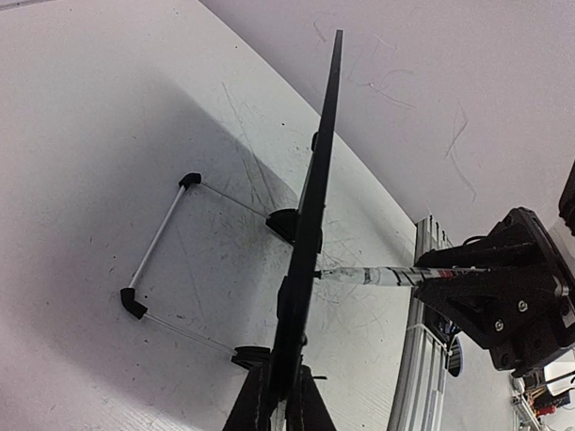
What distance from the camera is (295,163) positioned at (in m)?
0.460

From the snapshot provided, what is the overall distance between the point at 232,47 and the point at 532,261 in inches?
22.01

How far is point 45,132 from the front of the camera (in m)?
0.226

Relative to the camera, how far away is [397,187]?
2.137ft

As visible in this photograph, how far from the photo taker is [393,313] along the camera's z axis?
1.441 feet

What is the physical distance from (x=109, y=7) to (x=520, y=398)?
1197 mm

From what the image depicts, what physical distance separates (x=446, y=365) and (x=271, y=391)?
0.501 m

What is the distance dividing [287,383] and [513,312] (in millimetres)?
158

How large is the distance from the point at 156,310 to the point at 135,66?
29.8 cm

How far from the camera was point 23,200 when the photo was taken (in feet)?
0.624

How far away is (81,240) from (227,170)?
0.186 meters

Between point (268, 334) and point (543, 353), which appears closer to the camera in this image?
point (543, 353)

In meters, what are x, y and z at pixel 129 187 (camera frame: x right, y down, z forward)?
(-0.143, -0.025, 0.265)

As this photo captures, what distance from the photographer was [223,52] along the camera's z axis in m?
0.495

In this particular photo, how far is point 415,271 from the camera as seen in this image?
0.161 m

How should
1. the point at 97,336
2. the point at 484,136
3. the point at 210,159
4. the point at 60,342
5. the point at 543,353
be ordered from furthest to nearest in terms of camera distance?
the point at 484,136 > the point at 210,159 > the point at 97,336 > the point at 60,342 > the point at 543,353

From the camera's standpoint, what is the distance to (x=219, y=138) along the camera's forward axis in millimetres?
380

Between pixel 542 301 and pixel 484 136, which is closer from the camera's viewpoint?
pixel 542 301

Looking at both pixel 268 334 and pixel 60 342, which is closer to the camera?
pixel 60 342

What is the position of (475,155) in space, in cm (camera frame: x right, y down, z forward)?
(37.3, -11.7, 55.3)

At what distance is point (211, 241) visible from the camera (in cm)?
29.9

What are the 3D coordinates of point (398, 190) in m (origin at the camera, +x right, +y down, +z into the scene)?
(0.236, -0.053, 0.653)

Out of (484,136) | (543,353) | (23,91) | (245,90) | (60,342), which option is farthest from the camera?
(484,136)
